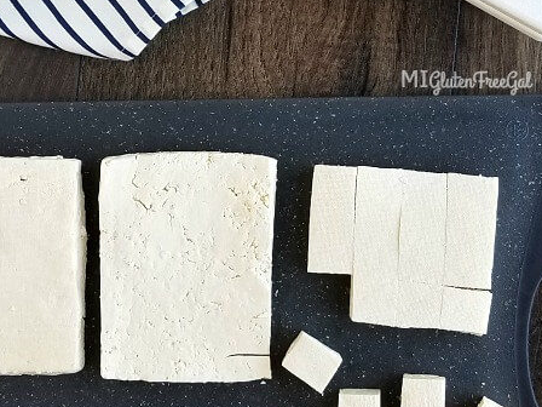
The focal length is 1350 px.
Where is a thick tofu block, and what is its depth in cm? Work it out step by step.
Pixel: (186, 267)
Opposite edges: (184, 380), (189, 153)
Size in the image = sqrt((189 - 184)^2 + (380 - 153)^2) = 227 px
Physical size: about 11.1 cm
Depth = focal length * physical size / size in the image = 1350 * 11.1 / 227 = 66.0 cm
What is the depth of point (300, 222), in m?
0.669
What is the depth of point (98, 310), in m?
0.675
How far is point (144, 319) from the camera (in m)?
0.658
